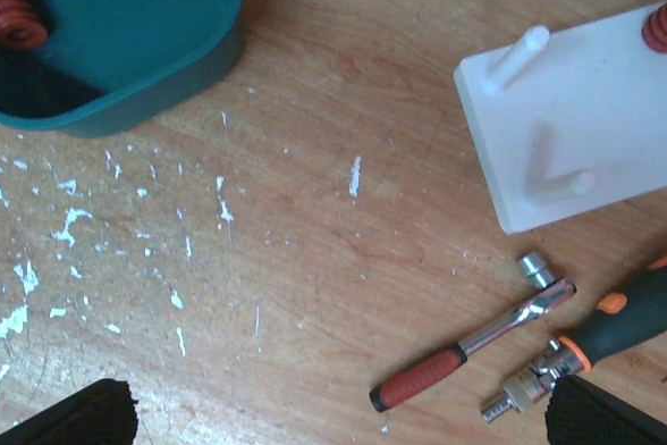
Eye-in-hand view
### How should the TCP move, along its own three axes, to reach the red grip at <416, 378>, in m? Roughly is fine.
0.05 to the right, 0.13 down and 0.14 forward

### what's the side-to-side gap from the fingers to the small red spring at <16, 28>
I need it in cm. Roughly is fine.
20 to the left

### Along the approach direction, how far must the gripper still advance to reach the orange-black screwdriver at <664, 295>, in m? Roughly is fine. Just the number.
0.16

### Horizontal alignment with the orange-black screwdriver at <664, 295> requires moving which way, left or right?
right

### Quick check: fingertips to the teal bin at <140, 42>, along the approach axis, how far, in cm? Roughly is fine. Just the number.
25

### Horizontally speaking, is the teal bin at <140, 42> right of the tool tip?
no

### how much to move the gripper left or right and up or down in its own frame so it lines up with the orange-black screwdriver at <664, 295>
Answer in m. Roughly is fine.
0.20 to the right and 0.08 down

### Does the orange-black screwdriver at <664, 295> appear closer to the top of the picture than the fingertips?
yes

